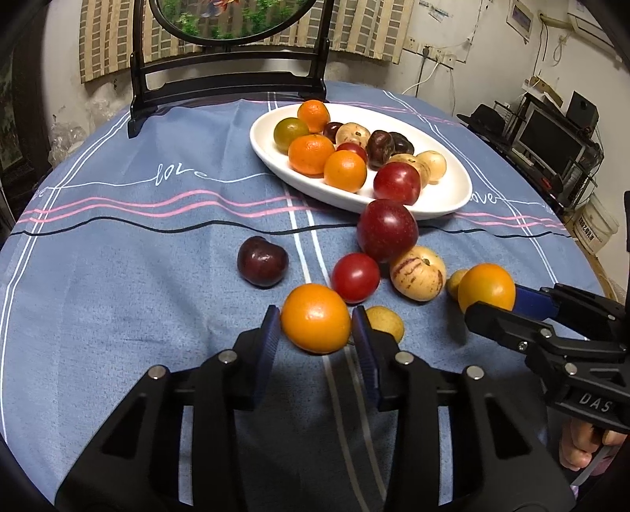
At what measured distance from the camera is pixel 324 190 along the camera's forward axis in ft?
0.55

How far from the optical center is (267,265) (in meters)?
0.14

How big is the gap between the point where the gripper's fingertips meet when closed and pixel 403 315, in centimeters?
6.3

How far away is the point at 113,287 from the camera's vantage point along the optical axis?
0.404 feet

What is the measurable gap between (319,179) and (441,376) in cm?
19.4

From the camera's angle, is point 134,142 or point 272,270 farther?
point 134,142

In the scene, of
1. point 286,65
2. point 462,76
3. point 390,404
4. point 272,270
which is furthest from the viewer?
point 462,76

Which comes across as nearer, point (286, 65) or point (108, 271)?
point (108, 271)

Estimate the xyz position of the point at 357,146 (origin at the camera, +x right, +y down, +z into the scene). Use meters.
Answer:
(0.042, -0.103, 0.223)

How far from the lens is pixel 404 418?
5.1 cm

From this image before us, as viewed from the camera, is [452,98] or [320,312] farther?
[452,98]

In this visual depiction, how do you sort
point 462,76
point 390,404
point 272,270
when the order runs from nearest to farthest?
point 390,404, point 272,270, point 462,76

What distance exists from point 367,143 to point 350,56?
959mm

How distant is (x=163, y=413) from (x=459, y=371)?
0.535ft

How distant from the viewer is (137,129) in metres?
0.28

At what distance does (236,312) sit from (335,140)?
0.736ft

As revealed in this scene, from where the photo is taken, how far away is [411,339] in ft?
0.46

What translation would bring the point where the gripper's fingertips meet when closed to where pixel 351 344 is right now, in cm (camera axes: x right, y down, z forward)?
(2.1, 2.0, 0.2)

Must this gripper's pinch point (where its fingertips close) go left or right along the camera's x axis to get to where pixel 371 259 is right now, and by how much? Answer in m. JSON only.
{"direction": "right", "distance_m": 0.035}

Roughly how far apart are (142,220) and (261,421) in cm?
17.5

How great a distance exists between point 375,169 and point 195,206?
187 millimetres

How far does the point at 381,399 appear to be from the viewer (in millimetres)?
63

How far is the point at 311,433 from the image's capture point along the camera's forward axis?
3.80 inches

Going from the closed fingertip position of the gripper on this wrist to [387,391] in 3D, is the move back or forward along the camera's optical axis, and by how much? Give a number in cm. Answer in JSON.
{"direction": "back", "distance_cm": 6.6}

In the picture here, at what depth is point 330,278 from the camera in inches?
6.40

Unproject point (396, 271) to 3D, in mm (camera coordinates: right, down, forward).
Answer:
(52, 14, 150)

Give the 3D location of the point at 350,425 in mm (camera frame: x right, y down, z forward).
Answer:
(19, 92, 101)
